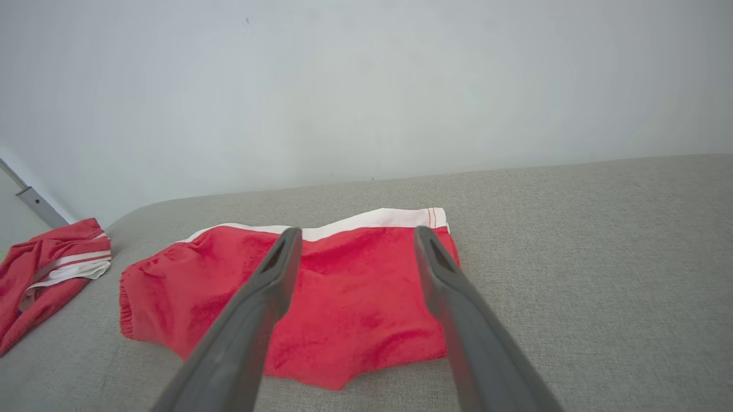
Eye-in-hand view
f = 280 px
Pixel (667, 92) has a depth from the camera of 39.8 centimetres.
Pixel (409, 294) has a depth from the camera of 20.9 centimetres.
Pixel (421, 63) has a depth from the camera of 44.2 centimetres.
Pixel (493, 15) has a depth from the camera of 38.9 centimetres.
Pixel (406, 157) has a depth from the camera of 54.3 centimetres.
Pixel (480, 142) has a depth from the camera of 49.9 centimetres.
